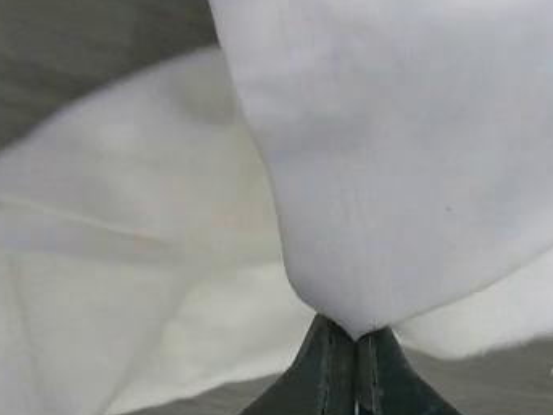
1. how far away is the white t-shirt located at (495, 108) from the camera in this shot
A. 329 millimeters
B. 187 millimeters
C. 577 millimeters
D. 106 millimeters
B
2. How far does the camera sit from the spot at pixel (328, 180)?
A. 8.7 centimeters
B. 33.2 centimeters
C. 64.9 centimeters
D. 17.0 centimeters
D
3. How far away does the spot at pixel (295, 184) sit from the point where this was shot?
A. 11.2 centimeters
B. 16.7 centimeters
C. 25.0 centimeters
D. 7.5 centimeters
B
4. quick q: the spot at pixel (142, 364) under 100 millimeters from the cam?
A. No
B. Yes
A
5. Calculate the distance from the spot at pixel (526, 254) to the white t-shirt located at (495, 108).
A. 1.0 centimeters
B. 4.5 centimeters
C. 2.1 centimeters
B
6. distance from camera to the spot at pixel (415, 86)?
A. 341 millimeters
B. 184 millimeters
B
